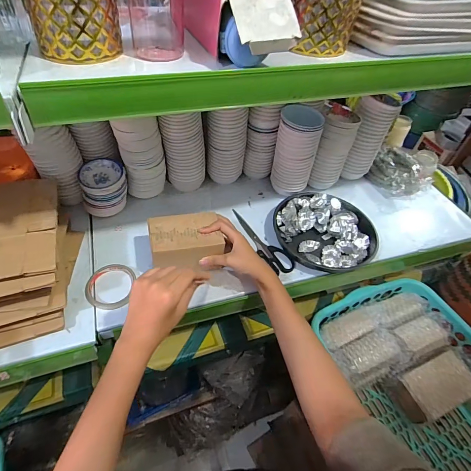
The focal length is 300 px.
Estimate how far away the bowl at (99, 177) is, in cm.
63.1
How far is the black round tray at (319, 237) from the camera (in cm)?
66.1
